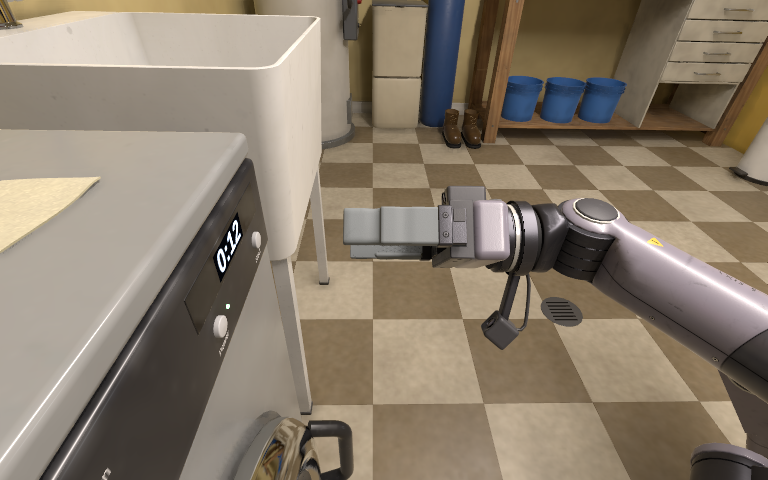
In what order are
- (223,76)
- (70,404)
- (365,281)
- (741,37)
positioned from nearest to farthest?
1. (70,404)
2. (223,76)
3. (365,281)
4. (741,37)

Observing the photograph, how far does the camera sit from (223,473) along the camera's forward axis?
1.046 ft

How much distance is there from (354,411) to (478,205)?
0.876m

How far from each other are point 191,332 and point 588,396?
1.153 meters

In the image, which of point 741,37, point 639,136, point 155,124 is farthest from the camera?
point 639,136

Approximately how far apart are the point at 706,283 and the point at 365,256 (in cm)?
27.9

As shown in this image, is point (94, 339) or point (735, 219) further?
point (735, 219)

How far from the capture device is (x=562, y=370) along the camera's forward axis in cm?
113.7

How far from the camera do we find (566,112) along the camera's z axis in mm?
2501

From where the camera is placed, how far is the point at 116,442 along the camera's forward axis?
0.166 meters

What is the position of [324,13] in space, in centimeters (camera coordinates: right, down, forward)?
(-31.6, -120.3, 202.0)

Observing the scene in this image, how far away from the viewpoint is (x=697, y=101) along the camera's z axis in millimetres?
2646

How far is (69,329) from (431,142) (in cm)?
251.9

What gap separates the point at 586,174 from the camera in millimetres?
2206

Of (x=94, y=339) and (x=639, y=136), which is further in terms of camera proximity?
(x=639, y=136)

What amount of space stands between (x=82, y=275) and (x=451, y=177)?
2.053 m

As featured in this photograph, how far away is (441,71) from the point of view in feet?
8.306

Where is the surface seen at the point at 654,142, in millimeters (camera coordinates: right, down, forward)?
(1872, -675, 2633)

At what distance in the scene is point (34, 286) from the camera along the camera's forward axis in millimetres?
178

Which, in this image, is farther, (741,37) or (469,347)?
(741,37)

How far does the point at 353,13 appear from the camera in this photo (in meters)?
2.084

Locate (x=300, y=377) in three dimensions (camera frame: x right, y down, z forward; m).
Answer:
(-0.202, 0.333, 0.921)

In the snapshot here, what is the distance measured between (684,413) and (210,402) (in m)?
1.265
